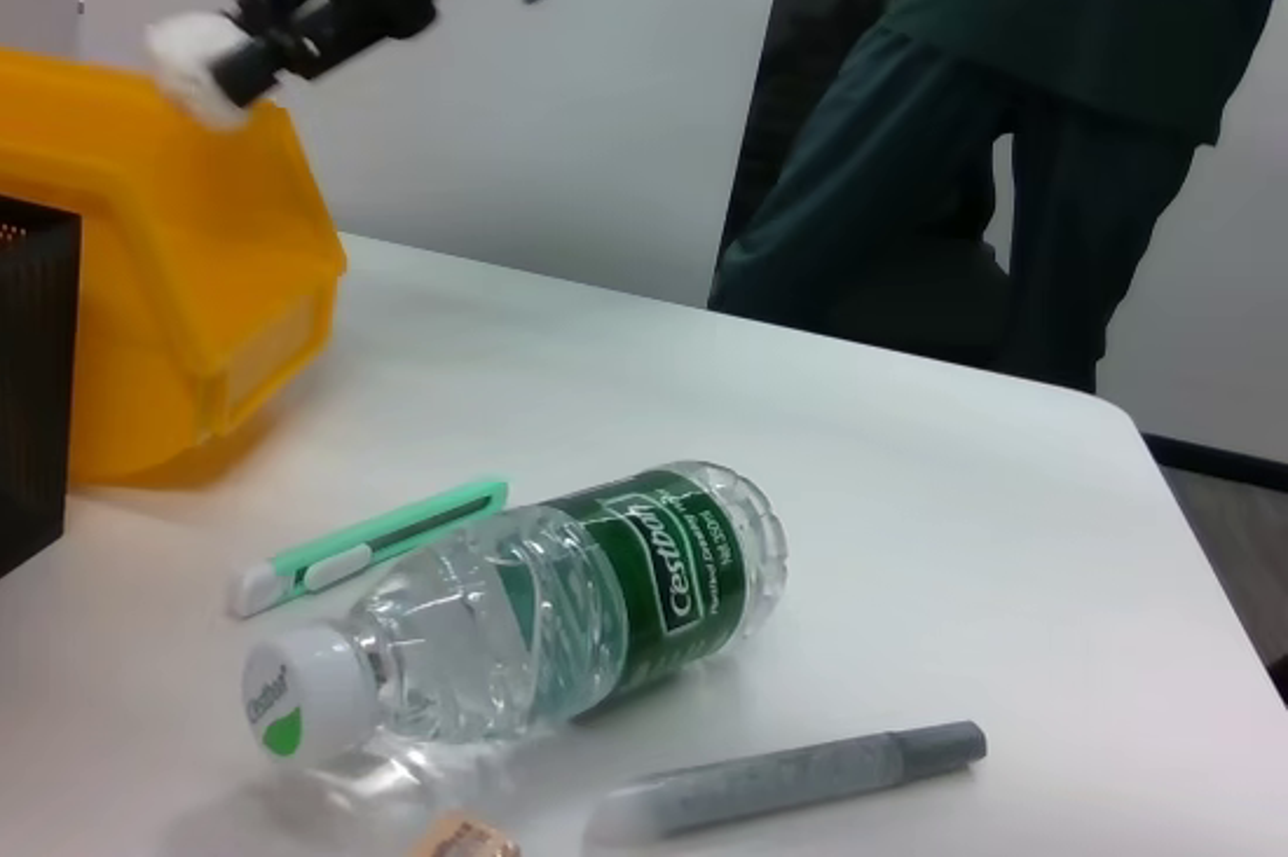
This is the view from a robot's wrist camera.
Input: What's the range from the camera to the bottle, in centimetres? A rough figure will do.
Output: 38 cm
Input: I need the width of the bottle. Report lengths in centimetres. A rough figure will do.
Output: 6 cm
